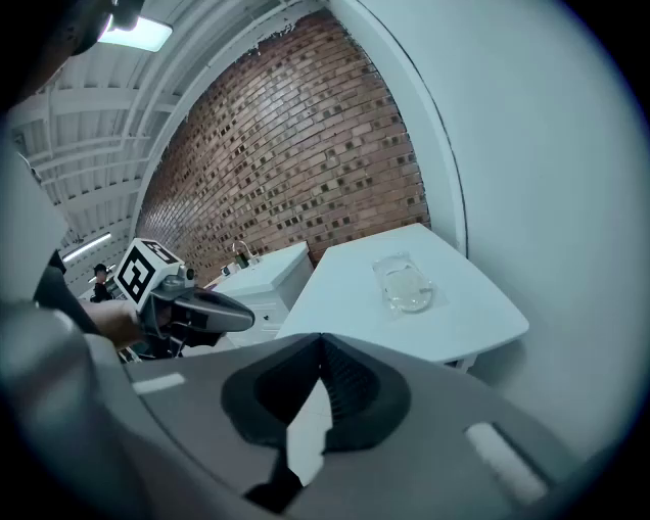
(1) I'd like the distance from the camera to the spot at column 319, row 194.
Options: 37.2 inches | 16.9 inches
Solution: 37.2 inches
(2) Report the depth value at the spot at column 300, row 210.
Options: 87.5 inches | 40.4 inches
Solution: 40.4 inches
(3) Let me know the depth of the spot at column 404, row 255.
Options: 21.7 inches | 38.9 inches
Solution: 21.7 inches
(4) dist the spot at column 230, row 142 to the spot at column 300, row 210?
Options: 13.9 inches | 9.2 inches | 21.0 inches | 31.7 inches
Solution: 31.7 inches
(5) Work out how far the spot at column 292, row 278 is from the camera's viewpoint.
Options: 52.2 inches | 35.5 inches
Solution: 35.5 inches
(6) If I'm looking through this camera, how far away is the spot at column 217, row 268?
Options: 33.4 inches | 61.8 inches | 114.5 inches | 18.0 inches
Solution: 61.8 inches
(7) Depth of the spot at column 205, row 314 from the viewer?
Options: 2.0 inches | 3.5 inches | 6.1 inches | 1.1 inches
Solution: 6.1 inches
